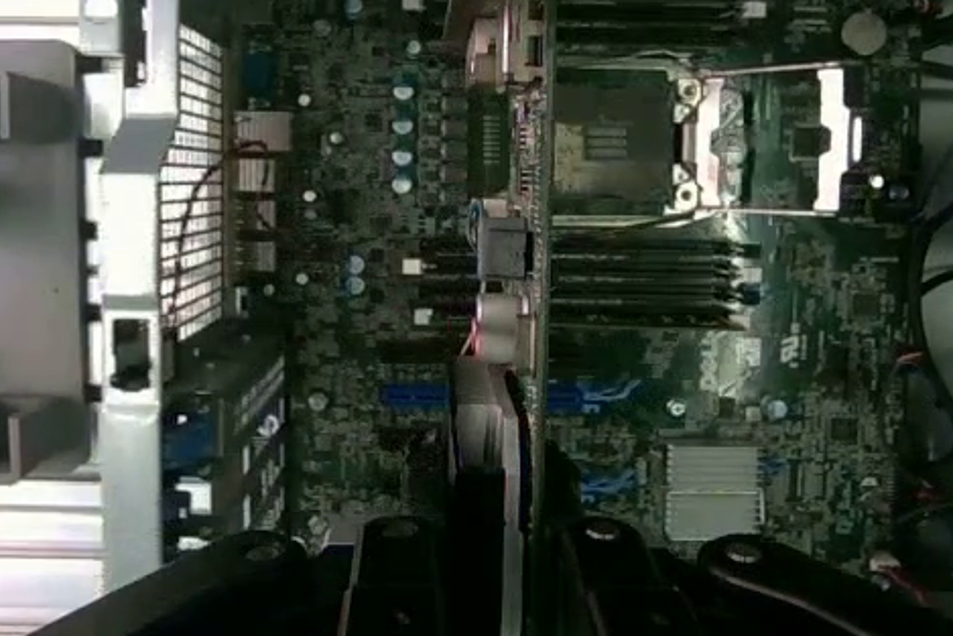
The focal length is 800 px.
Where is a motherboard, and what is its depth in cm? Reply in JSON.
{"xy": [710, 151], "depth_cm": 35.1}
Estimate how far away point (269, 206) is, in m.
0.348
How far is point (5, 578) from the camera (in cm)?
39.6
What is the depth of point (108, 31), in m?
0.227
